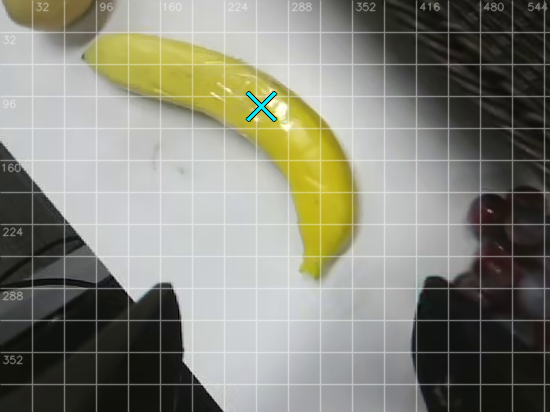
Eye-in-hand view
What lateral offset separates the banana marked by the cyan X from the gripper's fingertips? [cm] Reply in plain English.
In the left-right direction, the banana marked by the cyan X is displaced from the claw by 1.5 cm left.

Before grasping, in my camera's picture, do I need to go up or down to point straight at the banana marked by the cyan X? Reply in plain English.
To point straight at the banana marked by the cyan X, the robot's hand shifts in its camera picture up.

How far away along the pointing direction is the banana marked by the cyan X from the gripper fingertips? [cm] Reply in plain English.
Depth-wise, along the approach, the banana marked by the cyan X lies in front of the fingers by 14.2 cm.

